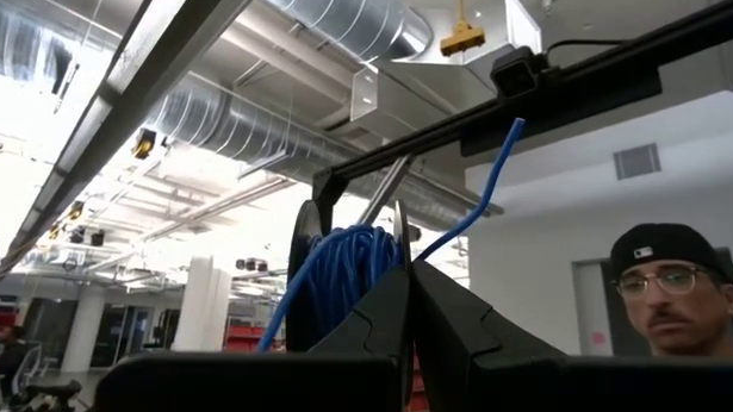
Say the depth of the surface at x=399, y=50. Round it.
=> 1.7 meters.
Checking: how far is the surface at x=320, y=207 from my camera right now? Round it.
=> 0.8 meters.
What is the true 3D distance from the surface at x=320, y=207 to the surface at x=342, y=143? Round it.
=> 2.6 meters.
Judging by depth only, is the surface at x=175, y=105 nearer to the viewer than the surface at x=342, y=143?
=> Yes.
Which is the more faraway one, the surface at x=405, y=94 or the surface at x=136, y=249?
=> The surface at x=136, y=249.
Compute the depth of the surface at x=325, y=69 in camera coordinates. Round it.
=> 2.4 meters.
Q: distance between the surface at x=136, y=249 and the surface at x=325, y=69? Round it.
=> 3.8 meters.
